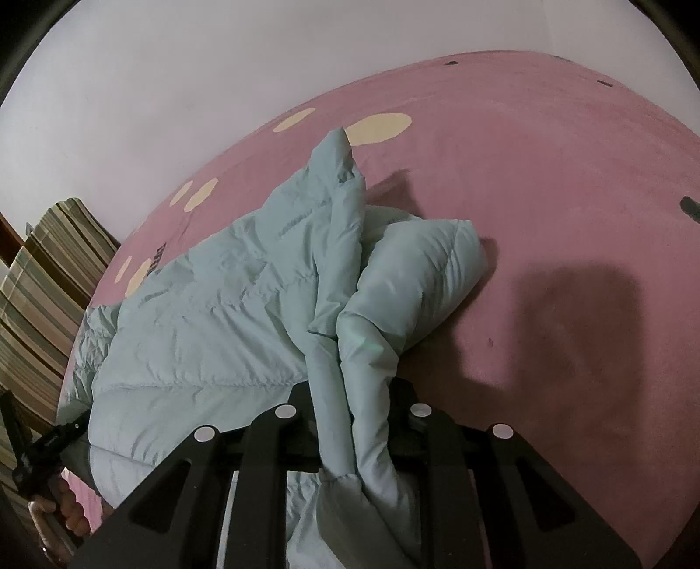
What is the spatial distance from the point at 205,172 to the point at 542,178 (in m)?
0.778

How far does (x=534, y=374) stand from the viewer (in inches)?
3.93

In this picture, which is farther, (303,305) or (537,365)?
(303,305)

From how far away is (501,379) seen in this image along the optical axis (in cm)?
10.7

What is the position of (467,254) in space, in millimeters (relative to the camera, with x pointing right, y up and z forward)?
(57, 19, 124)

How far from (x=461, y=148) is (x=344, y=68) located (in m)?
0.537

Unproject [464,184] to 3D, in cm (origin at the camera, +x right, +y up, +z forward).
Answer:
(8.7, 8.4, 18.4)

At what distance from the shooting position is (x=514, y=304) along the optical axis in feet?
0.401

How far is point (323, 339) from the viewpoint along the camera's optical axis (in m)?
0.106

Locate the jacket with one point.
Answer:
(210,324)

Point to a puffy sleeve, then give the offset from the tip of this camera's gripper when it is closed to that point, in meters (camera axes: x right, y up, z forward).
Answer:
(420,280), offset (0.028, 0.042, -0.015)

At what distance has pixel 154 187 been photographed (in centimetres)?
75.8

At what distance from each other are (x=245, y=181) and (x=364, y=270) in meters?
0.376

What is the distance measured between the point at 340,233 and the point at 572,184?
0.588 feet

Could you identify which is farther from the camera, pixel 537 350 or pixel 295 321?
pixel 295 321

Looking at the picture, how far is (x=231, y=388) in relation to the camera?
0.494ft

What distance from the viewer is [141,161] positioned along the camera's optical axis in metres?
0.659

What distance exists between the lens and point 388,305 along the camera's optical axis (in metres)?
0.107

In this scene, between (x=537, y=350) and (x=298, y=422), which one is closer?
(x=298, y=422)
